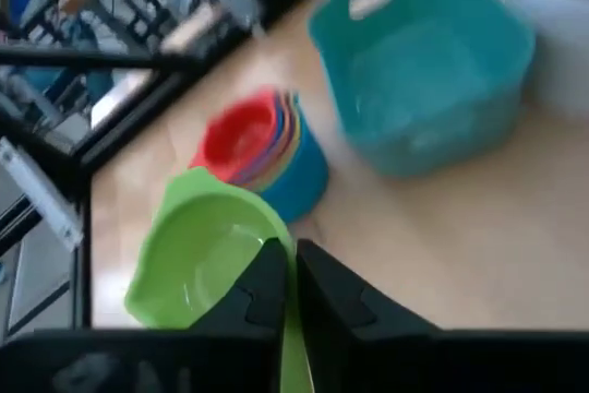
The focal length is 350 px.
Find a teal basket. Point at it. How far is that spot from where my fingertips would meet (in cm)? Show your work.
Where the fingertips would meet: at (293, 256), depth ≈ 10.9 cm
Teal basket: at (427, 61), depth ≈ 25.7 cm
Forward = object depth - fingertip depth = 25.7 - 10.9 = 14.8 cm
Right of the fingertips ≈ 11.4 cm
Down from the fingertips ≈ -11.8 cm
Straight-line distance = √(forward² + right² + down²) = √(14.8² + 11.4² + (-11.8)²) = 22.1 cm
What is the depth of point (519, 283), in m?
0.161
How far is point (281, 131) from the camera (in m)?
0.213
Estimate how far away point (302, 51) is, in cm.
35.4
